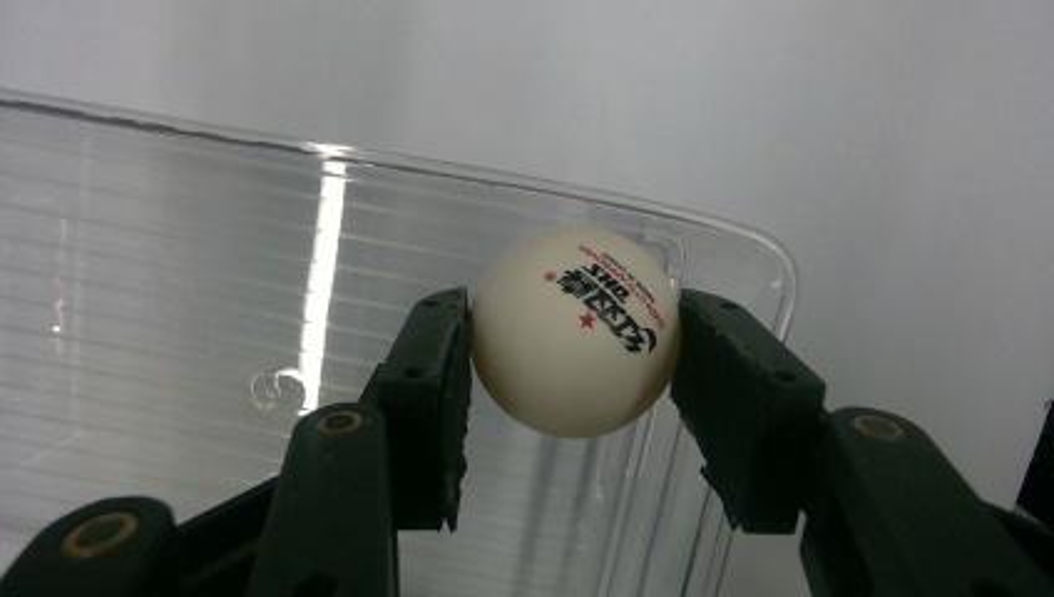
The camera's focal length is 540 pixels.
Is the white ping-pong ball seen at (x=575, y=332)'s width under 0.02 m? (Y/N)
N
